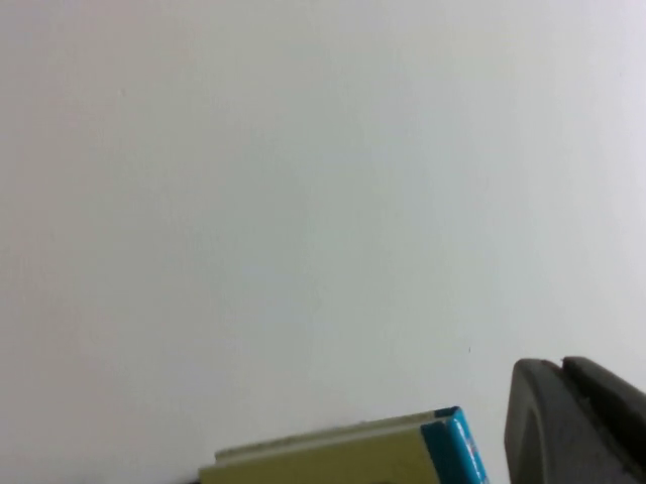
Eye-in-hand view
Operator: the camera and the surface at (37,164) less than 53 centimetres apart? True or false?
Robot: True.
Operator: For my depth test, please say which of the surface at (343,170) and the surface at (605,42) is the farther object.
Robot: It would be the surface at (605,42).
Operator: What depth does the camera see the surface at (251,274) at?
Robot: It's roughly 48.6 centimetres from the lens.
Operator: What's the straight distance from the surface at (417,343) over to the surface at (251,274)?
Robot: 17.9 centimetres
Operator: whether the surface at (560,437) is farther from the viewer than the surface at (124,422)
True or false?
Robot: False.
